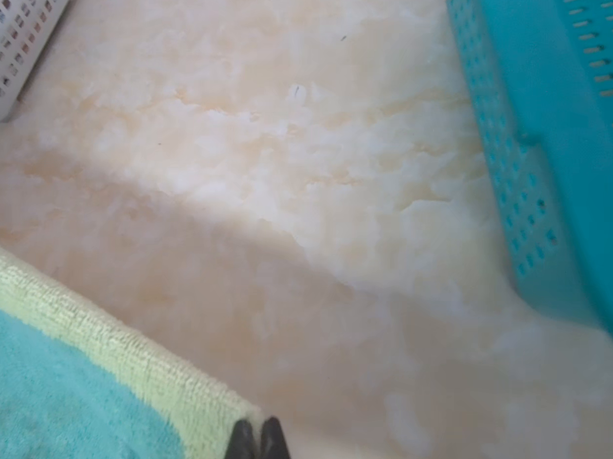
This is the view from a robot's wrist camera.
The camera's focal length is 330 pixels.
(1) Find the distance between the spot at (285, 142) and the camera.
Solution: About 8.4 in
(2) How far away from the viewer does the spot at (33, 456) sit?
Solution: About 6.1 in
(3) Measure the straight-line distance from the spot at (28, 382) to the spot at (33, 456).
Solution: About 1.5 in
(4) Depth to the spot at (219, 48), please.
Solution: About 9.7 in
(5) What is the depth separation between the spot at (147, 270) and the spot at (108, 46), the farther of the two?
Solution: About 2.7 in
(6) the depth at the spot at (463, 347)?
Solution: About 6.6 in
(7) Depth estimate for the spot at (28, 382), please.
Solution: About 6.6 in
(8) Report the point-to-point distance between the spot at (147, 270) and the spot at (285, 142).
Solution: About 4.5 in
